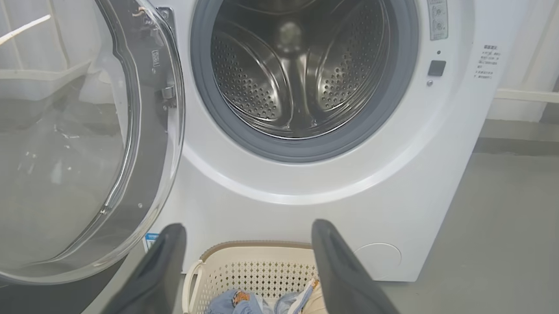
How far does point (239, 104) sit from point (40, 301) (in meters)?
0.382

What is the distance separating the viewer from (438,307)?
26.42 inches

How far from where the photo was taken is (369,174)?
584mm

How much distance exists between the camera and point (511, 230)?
0.925 m

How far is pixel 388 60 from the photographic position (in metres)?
0.505

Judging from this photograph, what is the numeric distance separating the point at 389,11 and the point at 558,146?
55.68 inches

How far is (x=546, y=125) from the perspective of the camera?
1.576m

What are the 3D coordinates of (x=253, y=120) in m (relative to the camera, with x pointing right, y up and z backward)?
(-0.046, 0.061, -0.558)

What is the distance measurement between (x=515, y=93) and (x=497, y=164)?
0.353 m

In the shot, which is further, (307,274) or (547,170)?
(547,170)

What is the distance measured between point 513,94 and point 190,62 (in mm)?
1480

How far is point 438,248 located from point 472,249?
9.1 cm

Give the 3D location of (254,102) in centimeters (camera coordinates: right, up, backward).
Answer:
(-4.4, 9.2, -55.4)

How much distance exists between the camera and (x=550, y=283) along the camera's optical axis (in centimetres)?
75.5

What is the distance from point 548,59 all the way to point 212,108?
153.6 cm

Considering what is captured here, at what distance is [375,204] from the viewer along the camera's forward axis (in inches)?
23.52

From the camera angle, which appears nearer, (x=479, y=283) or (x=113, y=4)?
(x=113, y=4)

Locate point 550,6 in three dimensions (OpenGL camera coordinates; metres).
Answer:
(1.036, 0.580, -1.291)

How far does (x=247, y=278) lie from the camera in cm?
63.4

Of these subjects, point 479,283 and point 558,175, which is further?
point 558,175

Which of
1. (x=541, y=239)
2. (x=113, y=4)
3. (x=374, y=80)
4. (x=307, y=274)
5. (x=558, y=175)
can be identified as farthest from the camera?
(x=558, y=175)

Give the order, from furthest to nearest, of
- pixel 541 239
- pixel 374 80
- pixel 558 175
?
pixel 558 175 → pixel 541 239 → pixel 374 80

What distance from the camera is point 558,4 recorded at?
1.290 meters
